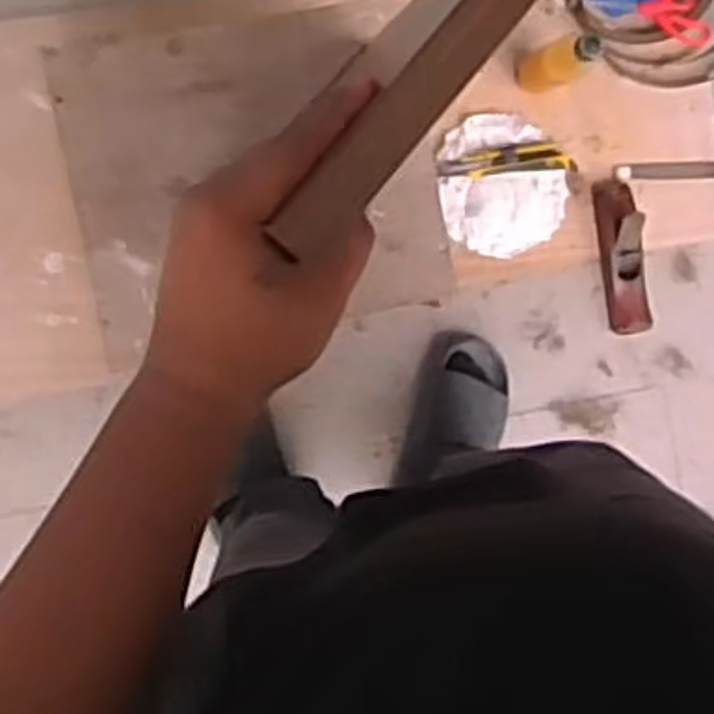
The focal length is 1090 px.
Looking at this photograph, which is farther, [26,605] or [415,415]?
[415,415]

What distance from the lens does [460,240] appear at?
4.426 ft

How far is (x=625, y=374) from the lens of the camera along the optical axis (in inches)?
55.16

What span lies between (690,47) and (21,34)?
2.714 feet

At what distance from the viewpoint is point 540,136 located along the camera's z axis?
135.0 centimetres

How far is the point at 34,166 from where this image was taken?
1231 millimetres

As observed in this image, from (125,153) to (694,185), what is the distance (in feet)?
2.457

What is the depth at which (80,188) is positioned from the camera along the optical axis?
3.238 feet

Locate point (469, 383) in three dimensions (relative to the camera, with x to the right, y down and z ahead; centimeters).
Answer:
(13.6, 3.0, 134.0)

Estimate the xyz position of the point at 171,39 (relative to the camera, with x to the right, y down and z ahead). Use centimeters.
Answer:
(-17.0, -29.1, 96.6)

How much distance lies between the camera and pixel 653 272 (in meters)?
1.393

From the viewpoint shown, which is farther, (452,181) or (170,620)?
(452,181)

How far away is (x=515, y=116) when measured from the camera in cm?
135.0

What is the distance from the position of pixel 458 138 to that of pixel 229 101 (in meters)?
0.395

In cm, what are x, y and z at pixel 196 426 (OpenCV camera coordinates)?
(-6.3, 2.7, 43.0)

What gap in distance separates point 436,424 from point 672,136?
0.474m

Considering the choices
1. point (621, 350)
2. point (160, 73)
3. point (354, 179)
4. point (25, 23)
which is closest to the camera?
point (354, 179)

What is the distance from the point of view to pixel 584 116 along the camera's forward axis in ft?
4.485

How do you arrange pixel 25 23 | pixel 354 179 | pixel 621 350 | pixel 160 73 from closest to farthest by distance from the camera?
1. pixel 354 179
2. pixel 160 73
3. pixel 25 23
4. pixel 621 350

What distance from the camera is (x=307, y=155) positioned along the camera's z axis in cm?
40.8

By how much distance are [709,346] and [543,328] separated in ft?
0.715

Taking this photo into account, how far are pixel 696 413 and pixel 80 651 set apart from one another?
3.733 feet

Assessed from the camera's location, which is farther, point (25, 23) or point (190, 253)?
point (25, 23)
